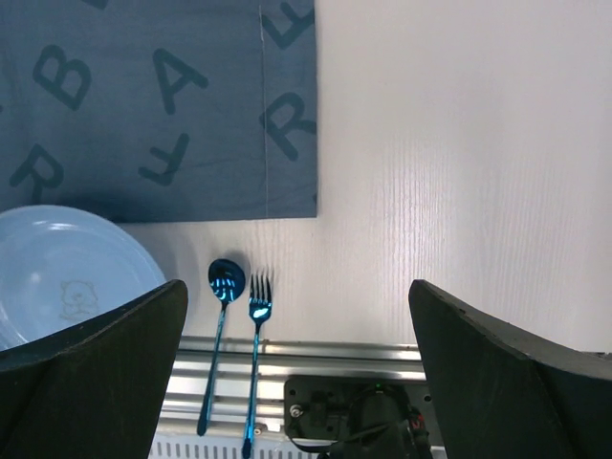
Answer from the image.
I'd like the distance from the camera to pixel (222, 223). (Unit: inches) Leave out the unit.
Answer:
15.0
I want to know how far pixel (565, 237) is from pixel (409, 87). (Unit: inches) Leave out the unit.
Answer:
8.1
Checking: how far is pixel (565, 237) from my camera right now? (Unit: inches) Leave out the unit.
Answer:
14.0
